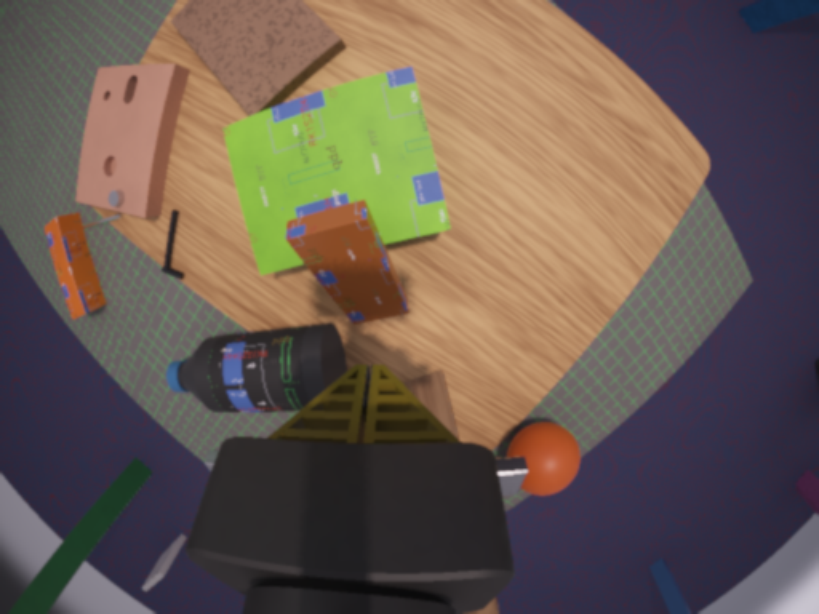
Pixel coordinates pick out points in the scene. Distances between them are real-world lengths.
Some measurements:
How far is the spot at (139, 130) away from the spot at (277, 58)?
0.140 m
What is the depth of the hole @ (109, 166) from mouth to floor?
0.011 m
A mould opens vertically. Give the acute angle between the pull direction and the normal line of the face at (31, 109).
0 deg
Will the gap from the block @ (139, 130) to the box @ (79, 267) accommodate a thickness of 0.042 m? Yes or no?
No
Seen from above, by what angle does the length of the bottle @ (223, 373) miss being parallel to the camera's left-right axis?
8 deg
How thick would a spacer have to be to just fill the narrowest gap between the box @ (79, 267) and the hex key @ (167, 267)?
0.105 m
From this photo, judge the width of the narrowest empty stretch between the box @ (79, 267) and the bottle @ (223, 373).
0.123 m
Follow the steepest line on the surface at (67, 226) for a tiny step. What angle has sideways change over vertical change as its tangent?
1 deg
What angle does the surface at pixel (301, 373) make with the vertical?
70 deg
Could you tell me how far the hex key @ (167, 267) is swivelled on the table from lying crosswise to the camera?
71 deg
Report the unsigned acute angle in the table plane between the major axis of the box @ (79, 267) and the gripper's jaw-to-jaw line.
76 deg
